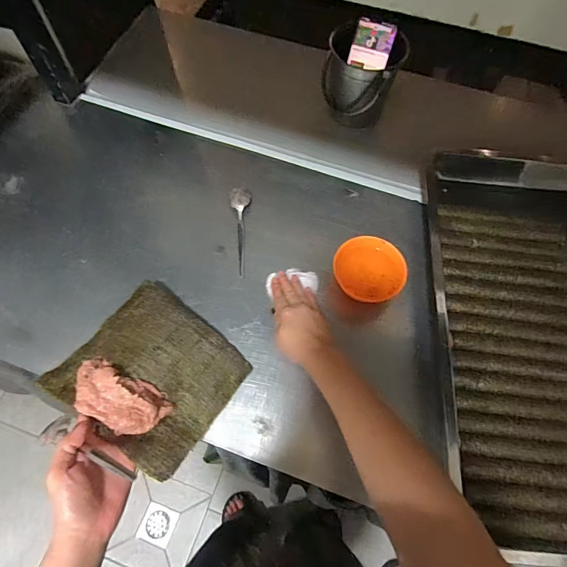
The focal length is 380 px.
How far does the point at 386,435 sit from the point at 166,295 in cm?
33.6

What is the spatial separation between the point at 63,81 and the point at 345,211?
58.4 cm

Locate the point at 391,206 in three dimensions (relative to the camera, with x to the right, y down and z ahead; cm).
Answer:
(19.3, -13.8, 67.4)

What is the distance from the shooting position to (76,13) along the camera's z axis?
690 millimetres

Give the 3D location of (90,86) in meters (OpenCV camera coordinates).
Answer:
(-0.392, -0.401, 0.760)

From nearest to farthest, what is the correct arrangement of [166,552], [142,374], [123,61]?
[142,374] < [123,61] < [166,552]

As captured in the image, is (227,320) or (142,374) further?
(227,320)

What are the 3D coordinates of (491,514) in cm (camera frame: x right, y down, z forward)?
(24.4, 27.1, 44.3)

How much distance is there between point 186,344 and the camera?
505 millimetres

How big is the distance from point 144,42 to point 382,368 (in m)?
0.806

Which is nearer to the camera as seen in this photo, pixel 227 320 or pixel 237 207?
pixel 227 320

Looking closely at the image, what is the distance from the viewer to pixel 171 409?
0.459 m

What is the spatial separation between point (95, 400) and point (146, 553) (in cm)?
99.2

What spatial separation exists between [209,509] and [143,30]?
1.291 metres

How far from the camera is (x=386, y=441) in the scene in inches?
14.69

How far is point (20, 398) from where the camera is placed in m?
1.261

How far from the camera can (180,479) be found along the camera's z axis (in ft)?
3.919

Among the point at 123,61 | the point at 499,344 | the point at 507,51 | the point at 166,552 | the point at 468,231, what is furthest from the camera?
the point at 166,552

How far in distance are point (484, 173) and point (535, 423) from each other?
0.522 meters

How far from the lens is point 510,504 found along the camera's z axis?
1.474ft

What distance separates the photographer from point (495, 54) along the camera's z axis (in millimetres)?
685

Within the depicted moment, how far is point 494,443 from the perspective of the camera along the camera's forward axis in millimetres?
473

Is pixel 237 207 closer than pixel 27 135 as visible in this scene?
Yes
